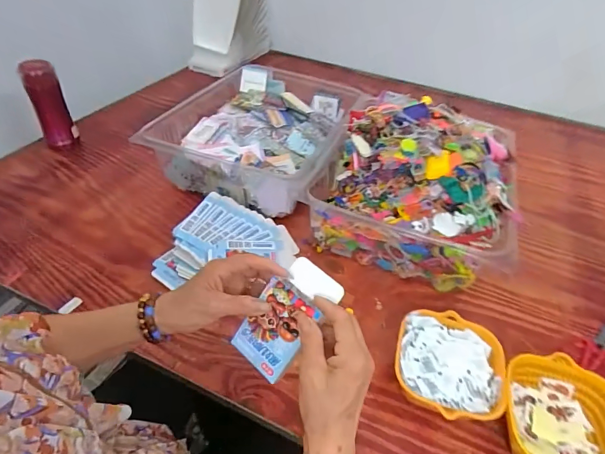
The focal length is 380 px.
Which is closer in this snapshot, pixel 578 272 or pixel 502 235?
pixel 502 235

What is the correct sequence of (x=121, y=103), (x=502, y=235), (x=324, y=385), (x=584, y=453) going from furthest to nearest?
(x=121, y=103) → (x=502, y=235) → (x=584, y=453) → (x=324, y=385)

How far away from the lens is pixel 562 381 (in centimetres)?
51.6

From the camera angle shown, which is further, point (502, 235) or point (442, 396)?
point (502, 235)

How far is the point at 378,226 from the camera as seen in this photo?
63.7cm

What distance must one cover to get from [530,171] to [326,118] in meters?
0.554

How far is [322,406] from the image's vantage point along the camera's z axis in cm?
33.4

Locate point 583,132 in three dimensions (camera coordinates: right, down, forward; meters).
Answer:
(0.920, -0.312, 1.253)

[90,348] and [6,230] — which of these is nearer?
[90,348]

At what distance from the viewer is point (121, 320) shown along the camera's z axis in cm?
41.2

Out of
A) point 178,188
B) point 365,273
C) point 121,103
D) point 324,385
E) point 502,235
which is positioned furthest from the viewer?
point 121,103

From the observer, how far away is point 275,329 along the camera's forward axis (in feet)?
1.304

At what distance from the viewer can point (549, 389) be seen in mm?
525

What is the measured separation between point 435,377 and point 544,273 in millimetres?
383

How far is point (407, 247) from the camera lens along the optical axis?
62.7 centimetres

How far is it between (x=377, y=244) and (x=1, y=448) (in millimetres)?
543

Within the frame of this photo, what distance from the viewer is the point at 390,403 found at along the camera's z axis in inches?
20.28

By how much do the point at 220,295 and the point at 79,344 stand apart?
0.161 m

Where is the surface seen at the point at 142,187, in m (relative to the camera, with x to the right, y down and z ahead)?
(-0.346, -0.085, 0.825)

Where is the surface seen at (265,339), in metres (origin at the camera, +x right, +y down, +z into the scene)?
(-0.039, 0.118, 0.402)

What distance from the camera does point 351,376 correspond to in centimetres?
33.6

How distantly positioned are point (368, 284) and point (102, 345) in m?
0.421

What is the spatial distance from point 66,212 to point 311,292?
58.0 cm
